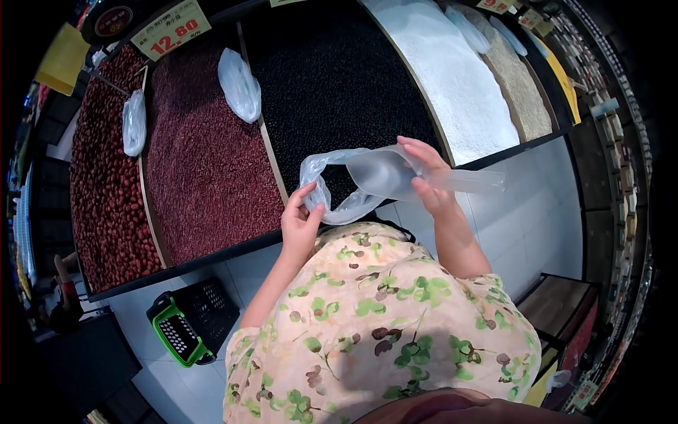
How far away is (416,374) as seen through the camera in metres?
0.143

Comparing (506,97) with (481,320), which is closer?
(481,320)

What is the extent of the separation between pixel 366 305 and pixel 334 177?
0.305 m

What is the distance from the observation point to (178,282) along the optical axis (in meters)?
1.212

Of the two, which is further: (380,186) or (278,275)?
(380,186)

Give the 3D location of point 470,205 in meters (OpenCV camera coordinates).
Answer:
(0.994, -0.021, 1.411)

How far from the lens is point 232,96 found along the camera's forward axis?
402 mm

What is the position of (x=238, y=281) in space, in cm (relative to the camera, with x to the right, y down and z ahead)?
(-68.9, 50.7, 132.2)

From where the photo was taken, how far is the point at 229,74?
400 millimetres

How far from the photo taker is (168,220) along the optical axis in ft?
1.496

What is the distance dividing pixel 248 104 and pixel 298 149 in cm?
15.9

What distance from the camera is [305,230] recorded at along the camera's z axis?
344 millimetres

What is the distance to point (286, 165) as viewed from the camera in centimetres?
47.8

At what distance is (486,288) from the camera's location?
24.9 cm

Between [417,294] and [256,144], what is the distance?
451 millimetres

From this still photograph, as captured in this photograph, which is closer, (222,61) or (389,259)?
(389,259)

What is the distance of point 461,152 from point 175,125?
80.5cm

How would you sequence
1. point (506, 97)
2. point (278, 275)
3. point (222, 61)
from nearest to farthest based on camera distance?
point (278, 275) → point (222, 61) → point (506, 97)

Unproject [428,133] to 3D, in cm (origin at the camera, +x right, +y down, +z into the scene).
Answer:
(24.1, -19.9, 51.4)

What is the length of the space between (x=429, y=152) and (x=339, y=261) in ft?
0.709

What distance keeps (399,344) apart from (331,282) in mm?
131

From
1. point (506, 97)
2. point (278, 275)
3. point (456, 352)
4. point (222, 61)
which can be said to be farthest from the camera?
point (506, 97)

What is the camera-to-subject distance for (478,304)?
20.5 cm
